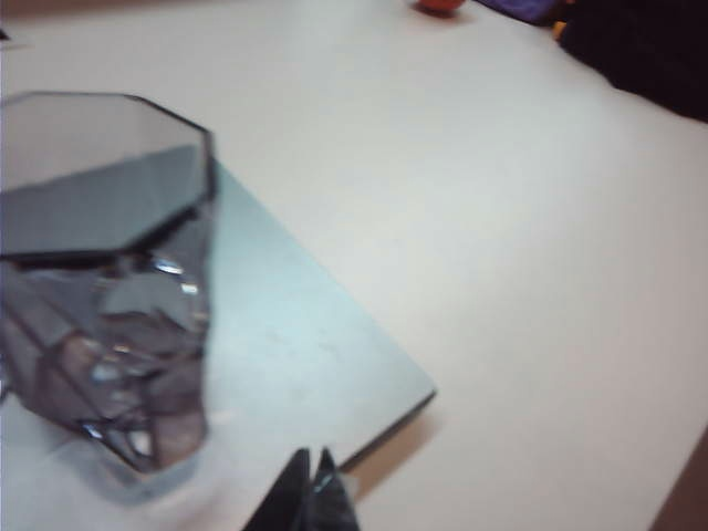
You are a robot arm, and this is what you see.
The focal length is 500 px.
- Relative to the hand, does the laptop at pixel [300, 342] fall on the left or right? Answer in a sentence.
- To bring the tool in line with the laptop at pixel [300, 342], nudge it left.
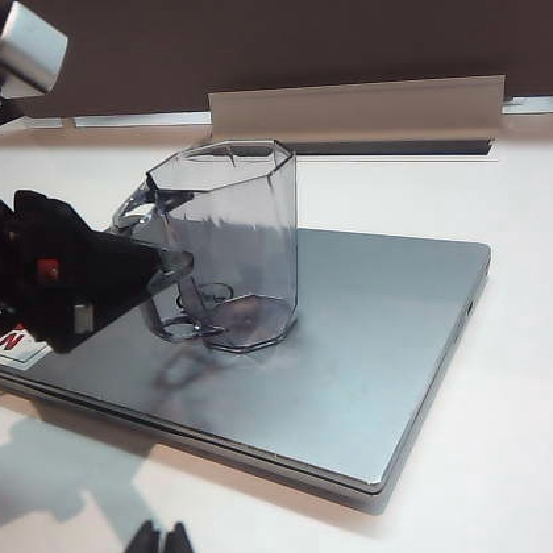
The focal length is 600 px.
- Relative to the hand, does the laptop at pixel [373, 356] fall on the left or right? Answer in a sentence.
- To bring the tool in line with the laptop at pixel [373, 356], nudge it right.
